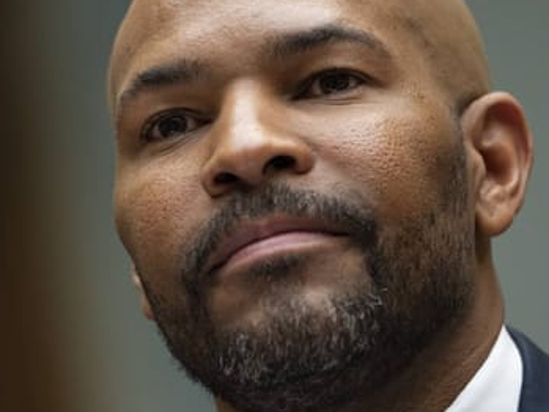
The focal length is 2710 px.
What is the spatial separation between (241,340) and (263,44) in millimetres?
515

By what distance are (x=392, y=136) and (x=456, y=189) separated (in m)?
0.23

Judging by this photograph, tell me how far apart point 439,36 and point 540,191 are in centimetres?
188

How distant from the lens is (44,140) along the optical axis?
799cm

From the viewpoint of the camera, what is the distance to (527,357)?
186 inches

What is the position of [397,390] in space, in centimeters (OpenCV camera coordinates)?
(20, 30, 445)

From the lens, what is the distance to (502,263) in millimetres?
6697

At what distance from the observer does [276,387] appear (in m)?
4.23

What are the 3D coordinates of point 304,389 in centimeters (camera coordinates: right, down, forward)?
(5, 29, 425)

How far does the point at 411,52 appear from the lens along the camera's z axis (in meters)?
4.58

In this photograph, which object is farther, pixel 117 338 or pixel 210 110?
pixel 117 338

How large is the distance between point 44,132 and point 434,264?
380 cm

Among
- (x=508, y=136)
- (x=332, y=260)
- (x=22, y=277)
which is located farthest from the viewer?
(x=22, y=277)

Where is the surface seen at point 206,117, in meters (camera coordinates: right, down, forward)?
(-0.11, -0.15, 4.50)

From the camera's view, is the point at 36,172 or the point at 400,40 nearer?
the point at 400,40

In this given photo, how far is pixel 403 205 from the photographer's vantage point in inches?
167

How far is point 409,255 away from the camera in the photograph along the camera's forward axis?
4.25m

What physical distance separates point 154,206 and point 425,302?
0.49m

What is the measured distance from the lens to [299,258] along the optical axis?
4.09 m

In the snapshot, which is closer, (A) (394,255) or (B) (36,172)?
(A) (394,255)

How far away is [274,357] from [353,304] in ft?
0.48

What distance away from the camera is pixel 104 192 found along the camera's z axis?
8370 millimetres

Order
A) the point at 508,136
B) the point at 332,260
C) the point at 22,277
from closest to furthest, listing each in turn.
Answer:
the point at 332,260 → the point at 508,136 → the point at 22,277
